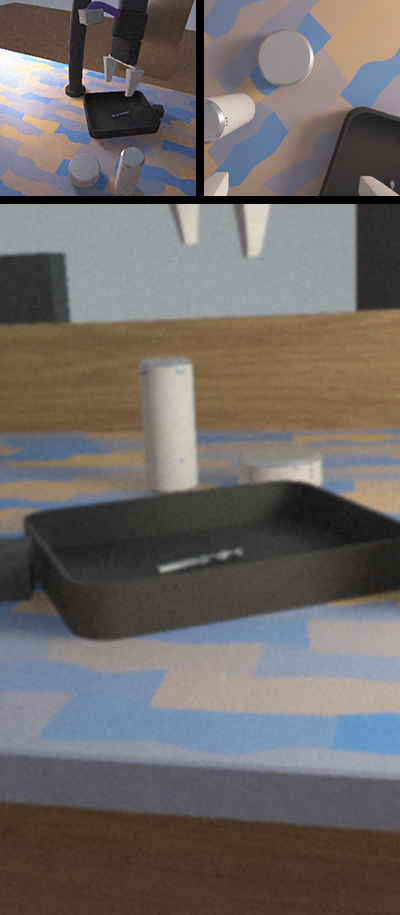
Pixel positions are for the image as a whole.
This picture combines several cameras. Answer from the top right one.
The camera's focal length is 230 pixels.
Tell me the distance from the viewpoint to the can at column 216, row 116.
Answer:
~26.3 centimeters
Relative to my fingertips, how far to the side is the can at column 216, row 116?
Answer:
left 8.2 centimeters
